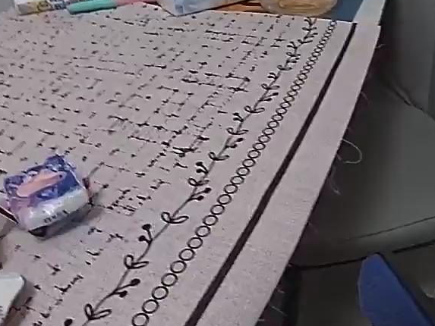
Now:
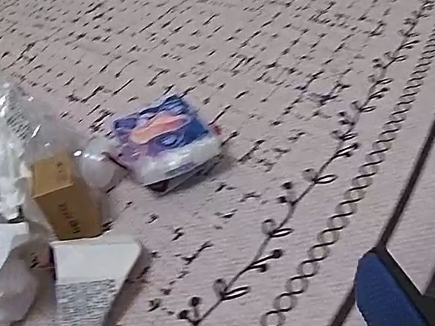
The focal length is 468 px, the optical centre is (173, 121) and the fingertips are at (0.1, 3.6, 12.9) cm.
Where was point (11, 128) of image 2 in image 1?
out of view
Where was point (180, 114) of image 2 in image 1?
[58, 171]
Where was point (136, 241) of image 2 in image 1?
[20, 276]
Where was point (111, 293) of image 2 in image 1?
out of view
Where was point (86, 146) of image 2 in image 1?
out of view
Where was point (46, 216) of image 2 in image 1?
out of view
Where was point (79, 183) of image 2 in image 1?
out of view
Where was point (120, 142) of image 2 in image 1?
[9, 196]
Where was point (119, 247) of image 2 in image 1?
[5, 280]
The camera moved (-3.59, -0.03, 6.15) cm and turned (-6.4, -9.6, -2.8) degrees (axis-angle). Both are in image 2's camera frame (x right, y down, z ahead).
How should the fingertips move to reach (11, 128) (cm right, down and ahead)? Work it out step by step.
Same point in image 1: out of view, so can't triangulate
Estimated depth ≈ 28.2 cm
Right of the camera ≈ -10.2 cm
Down from the camera ≈ 0.4 cm
Offset = (right, down, depth) - fingertips = (-10.2, 0.4, 28.2) - (0.1, 3.6, 12.9) = (-10.3, -3.2, 15.3) cm
Between the fingers? no
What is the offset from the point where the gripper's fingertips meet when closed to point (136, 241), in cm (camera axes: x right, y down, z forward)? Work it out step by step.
Same point in image 1: (20, 276)
Lens distortion: too large to triangulate
Estimated depth ≈ 25.6 cm
Right of the camera ≈ -2.1 cm
Down from the camera ≈ 6.7 cm
Offset = (right, down, depth) - fingertips = (-2.1, 6.7, 25.6) - (0.1, 3.6, 12.9) = (-2.2, 3.1, 12.7) cm
Between the fingers? no
